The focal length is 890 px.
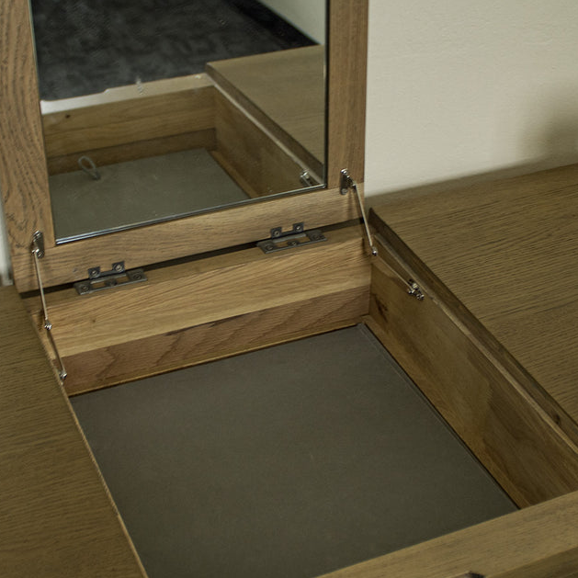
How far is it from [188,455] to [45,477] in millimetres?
234

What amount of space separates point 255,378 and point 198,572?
32 cm

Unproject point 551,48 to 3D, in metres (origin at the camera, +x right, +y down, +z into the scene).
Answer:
(0.39, -0.35, 1.30)

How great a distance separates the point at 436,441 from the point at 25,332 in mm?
509

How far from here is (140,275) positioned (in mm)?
1151

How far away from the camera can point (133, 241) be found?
114cm

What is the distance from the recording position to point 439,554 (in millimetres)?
797

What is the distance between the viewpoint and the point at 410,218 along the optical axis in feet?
4.11

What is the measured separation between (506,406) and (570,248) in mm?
283

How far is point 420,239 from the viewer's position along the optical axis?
1.21 metres

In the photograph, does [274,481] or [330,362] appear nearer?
[274,481]

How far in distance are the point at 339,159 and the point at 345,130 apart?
0.13 ft

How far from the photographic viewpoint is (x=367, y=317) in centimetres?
130

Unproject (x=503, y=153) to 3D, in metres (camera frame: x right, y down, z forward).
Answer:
(0.33, -0.21, 1.36)

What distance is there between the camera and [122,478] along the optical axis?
102cm

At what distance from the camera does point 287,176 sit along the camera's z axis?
1222 millimetres

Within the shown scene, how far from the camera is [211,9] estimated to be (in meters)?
1.10

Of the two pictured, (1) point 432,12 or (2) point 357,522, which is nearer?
(2) point 357,522

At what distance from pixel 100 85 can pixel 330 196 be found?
1.13ft

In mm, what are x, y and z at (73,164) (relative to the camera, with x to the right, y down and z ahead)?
(-267, -155, 1099)
